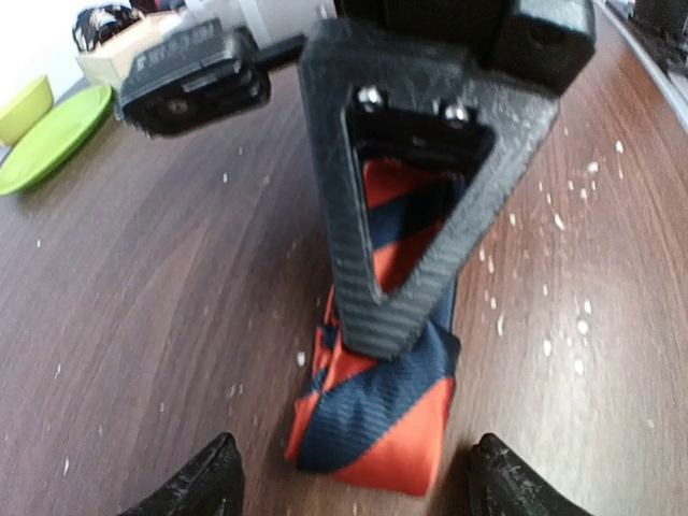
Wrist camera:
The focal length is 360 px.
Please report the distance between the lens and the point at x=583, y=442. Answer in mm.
90
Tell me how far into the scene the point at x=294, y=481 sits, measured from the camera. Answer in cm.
9.8
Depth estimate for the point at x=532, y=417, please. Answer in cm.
9.8
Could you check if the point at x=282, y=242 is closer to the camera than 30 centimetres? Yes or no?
yes
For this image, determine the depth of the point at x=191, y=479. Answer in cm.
6.6
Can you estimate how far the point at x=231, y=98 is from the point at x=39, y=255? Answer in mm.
186
